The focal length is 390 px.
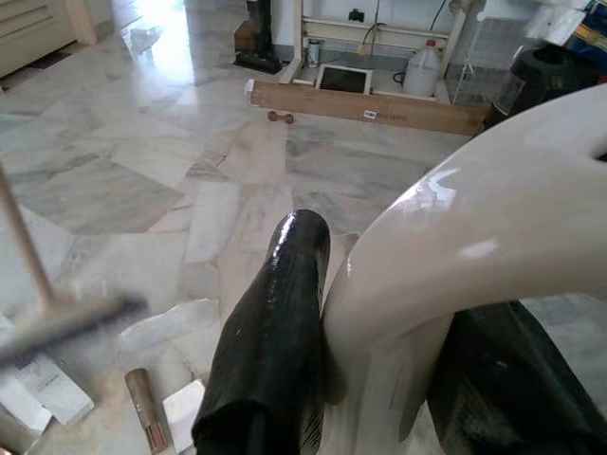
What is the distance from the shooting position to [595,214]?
6.6 cm

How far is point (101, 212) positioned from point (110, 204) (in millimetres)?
41

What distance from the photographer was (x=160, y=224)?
1104mm

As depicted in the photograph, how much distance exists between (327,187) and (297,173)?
0.397 feet

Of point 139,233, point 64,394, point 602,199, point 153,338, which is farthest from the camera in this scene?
point 139,233

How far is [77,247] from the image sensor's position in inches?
40.20

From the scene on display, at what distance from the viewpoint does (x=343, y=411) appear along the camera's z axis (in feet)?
0.24

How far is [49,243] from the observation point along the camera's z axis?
102.7cm

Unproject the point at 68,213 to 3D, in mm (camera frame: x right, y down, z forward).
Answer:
(-679, -25, 1115)

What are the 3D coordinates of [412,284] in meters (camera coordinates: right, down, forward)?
(0.019, 0.011, 0.067)

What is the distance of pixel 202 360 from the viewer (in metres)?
0.81

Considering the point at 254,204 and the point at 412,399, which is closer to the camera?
the point at 412,399

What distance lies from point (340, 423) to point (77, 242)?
114.1 cm

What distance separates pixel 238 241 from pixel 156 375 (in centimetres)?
40.7

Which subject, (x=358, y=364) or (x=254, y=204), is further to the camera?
(x=254, y=204)

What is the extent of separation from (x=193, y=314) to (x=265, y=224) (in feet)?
1.14

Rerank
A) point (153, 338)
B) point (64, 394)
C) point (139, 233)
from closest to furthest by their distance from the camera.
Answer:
point (64, 394) < point (153, 338) < point (139, 233)

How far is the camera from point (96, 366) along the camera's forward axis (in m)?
0.79

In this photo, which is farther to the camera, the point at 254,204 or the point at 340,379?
the point at 254,204

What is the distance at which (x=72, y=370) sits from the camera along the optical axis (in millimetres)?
776

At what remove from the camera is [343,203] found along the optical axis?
3.995 ft

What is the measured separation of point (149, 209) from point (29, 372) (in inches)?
20.78

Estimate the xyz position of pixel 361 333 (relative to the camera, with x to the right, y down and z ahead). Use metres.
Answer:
(0.010, 0.018, 0.063)
